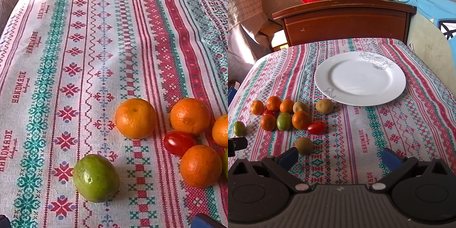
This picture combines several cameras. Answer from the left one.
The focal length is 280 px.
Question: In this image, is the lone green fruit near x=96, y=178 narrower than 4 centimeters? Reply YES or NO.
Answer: YES

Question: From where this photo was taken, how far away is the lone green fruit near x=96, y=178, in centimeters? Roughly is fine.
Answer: Depth: 18 centimeters.

